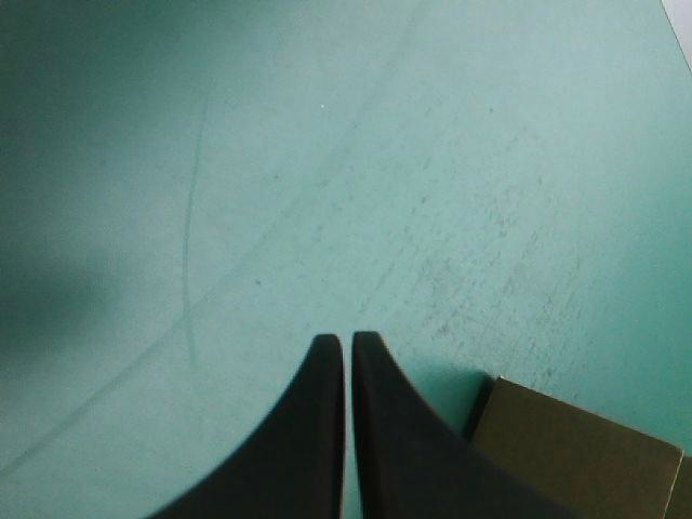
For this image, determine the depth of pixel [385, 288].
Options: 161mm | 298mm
298mm
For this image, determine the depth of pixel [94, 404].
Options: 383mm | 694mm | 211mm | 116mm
211mm
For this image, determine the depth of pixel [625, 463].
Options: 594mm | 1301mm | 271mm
271mm
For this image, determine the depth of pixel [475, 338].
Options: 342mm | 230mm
342mm
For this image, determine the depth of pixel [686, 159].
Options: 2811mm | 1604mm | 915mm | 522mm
522mm
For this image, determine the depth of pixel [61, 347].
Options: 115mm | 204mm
204mm
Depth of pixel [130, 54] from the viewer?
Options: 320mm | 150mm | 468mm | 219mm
219mm
